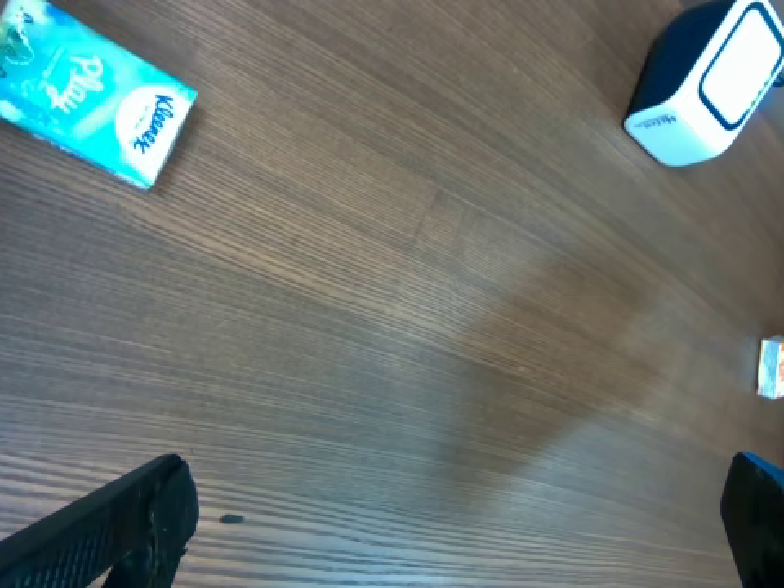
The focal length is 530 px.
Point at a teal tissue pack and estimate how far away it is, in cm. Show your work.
Location: (54, 79)
Edge pixels: (52, 142), (104, 38)
Size in pixels = √((104 - 52)² + (142 - 38)²) = 116 px
Actual size ≈ 5.0 cm
Depth = focal length · actual size / size in pixels = 530 · 5.0 / 116 = 22.8 cm
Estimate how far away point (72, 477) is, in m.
0.26
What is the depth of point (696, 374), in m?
0.59
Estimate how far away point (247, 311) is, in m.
0.30
